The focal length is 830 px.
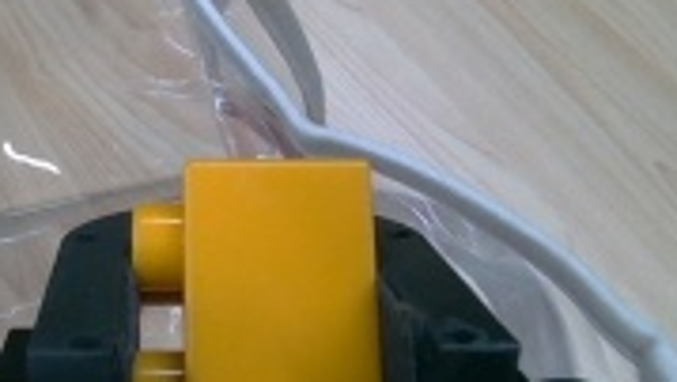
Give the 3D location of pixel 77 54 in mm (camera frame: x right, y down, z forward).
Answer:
(-139, -73, 425)

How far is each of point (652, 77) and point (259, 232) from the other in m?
0.405

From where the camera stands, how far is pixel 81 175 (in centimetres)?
39.1

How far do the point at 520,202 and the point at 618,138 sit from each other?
0.210 feet

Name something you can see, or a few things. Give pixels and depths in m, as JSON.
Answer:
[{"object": "yellow block", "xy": [281, 315], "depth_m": 0.090}]

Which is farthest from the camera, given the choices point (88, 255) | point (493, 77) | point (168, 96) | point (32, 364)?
point (493, 77)

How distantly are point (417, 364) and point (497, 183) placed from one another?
1.132 ft

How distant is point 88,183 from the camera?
0.389 m

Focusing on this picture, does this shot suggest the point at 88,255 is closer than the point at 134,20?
Yes

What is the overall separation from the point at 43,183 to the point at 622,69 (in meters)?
0.299

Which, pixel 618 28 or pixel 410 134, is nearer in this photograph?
pixel 410 134

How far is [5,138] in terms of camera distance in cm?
39.5

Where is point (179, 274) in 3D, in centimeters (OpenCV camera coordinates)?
(-1.9, 1.0, 9.7)

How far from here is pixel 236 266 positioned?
91 mm

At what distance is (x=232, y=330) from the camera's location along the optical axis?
8.9cm

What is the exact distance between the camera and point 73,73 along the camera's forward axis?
1.373ft

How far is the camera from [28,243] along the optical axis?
0.369 meters

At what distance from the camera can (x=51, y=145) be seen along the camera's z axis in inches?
15.60
